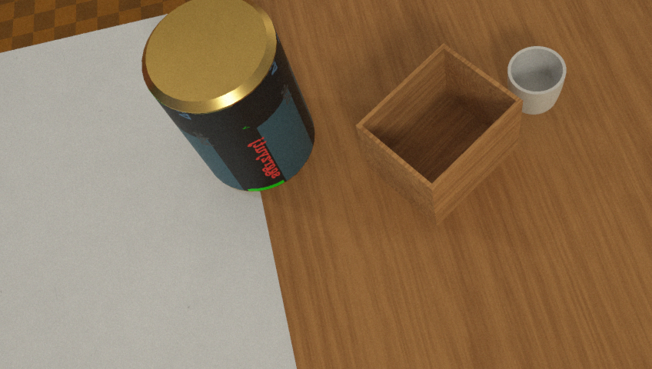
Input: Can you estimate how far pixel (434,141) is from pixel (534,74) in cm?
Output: 7.7cm.
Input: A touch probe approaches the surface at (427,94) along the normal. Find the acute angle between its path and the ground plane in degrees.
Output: 0°.
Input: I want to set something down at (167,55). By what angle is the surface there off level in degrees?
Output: 0°.
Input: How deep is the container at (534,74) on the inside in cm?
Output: 2.3cm.
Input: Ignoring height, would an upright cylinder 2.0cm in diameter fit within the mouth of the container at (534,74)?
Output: Yes.
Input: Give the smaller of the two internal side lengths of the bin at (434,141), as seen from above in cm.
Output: 5.3cm.
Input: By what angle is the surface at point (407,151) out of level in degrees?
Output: 0°.
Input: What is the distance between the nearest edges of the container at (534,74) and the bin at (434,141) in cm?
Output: 1.7cm.
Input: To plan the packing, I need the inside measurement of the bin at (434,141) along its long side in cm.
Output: 6.6cm.
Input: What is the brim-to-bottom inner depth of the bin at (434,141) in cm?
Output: 5.2cm.
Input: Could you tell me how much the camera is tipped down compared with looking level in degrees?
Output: 64°.
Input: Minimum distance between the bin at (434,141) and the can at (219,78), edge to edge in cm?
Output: 3.7cm.
